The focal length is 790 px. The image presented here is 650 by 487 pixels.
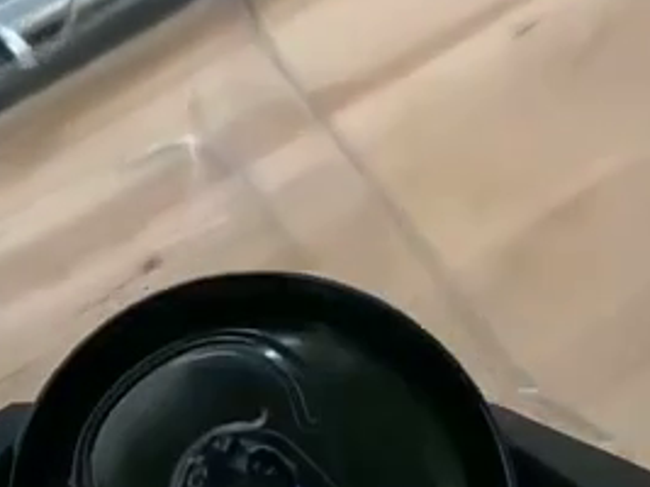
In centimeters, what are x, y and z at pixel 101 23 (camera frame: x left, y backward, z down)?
(10.9, -37.8, -10.7)

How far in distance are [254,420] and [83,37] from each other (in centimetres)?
33.1

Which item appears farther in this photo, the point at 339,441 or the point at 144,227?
the point at 144,227

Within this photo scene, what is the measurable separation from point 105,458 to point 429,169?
277mm

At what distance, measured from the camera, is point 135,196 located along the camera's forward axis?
0.343 metres

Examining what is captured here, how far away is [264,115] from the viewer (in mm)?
362

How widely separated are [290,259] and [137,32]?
14.7 centimetres

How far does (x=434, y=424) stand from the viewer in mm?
93

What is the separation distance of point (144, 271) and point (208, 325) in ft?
0.782

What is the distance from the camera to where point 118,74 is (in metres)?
0.375

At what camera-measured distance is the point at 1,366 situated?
0.305 m

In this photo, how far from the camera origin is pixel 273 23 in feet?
1.271

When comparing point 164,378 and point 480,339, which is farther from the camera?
point 480,339

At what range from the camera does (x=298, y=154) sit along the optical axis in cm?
35.2

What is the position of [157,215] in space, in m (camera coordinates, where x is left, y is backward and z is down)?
(0.073, -0.338, -0.012)

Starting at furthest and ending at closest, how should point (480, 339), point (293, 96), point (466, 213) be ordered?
point (293, 96) → point (466, 213) → point (480, 339)

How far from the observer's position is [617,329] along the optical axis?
1.027ft

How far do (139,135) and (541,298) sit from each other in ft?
0.608

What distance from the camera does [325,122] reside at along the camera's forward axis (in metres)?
0.359

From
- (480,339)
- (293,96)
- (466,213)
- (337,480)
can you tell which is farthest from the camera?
(293,96)

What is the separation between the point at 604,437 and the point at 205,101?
0.711 ft

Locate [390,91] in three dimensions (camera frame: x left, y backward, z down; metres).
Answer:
(-0.027, -0.367, -0.067)

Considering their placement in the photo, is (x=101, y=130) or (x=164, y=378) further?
(x=101, y=130)
